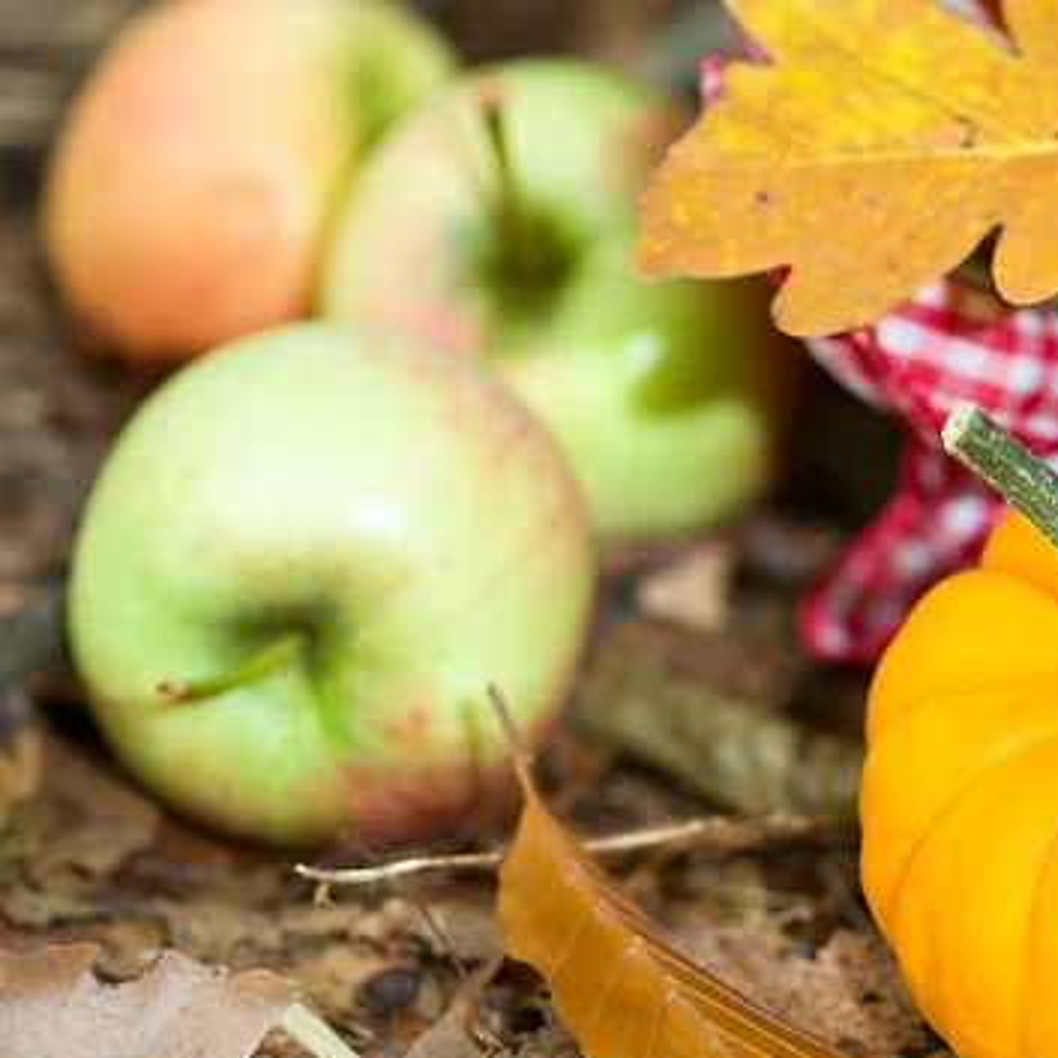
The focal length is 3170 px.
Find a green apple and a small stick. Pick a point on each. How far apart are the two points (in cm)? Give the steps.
Green apple: pixel (328, 585), depth ≈ 41.9 cm
Small stick: pixel (594, 843), depth ≈ 41.8 cm
Gap across the image ≈ 4.9 cm
Depth gap = 41.9 − 41.8 = 0.1 cm
Straight-line distance = √(gap across the image² + depth gap²) = √(4.9² + 0.1²) = 4.9 cm
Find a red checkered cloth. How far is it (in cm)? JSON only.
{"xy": [930, 481], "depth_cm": 47.3}
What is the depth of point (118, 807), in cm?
45.4
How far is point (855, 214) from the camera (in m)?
0.392
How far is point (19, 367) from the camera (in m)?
0.565
